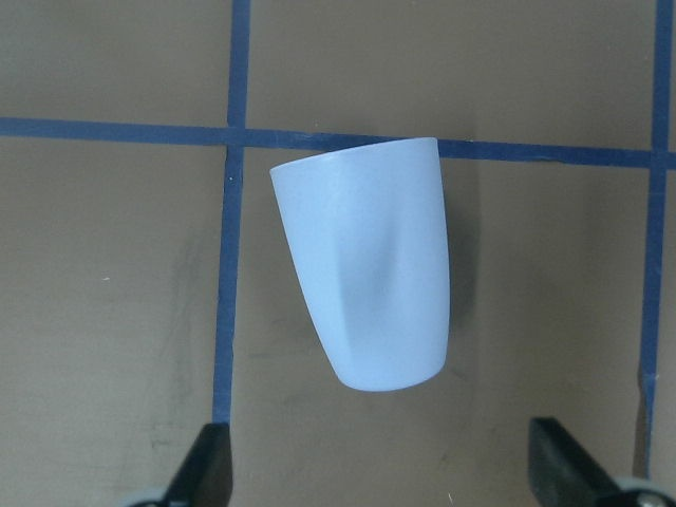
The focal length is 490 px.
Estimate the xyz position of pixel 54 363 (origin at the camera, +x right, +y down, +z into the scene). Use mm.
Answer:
(-157, 60, 269)

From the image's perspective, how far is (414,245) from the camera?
208 millimetres

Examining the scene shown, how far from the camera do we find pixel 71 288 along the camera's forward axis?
26.9cm

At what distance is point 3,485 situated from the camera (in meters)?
0.269

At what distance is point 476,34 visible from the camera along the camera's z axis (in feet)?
0.891

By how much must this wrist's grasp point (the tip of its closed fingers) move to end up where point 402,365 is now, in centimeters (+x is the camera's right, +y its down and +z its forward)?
(1.6, -0.9, 5.5)

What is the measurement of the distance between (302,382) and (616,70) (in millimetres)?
248

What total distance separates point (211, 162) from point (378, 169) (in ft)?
0.371

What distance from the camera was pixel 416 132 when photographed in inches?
10.73

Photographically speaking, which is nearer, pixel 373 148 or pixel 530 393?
pixel 373 148

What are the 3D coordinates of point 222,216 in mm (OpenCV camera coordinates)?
(-64, -22, 270)

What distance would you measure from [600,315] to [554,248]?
46mm

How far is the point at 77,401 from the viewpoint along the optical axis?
0.884ft

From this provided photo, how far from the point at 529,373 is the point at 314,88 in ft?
0.654

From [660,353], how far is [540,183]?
0.119 metres

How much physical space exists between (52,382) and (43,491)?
61mm

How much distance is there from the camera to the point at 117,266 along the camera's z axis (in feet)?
0.884

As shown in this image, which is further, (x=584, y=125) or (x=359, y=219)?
(x=584, y=125)

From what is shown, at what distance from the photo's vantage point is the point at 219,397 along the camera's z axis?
0.891ft

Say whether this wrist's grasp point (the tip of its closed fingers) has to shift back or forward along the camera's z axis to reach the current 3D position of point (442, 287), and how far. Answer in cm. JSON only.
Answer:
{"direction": "forward", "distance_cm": 5.9}

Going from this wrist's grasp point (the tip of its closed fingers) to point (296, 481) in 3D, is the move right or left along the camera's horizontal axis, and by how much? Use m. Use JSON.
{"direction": "left", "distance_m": 0.036}

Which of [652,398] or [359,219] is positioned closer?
[359,219]

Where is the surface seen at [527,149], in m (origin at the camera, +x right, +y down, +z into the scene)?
(0.105, -0.059, 0.273)

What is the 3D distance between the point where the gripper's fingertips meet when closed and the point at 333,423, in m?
0.120

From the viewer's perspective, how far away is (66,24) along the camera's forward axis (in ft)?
0.875
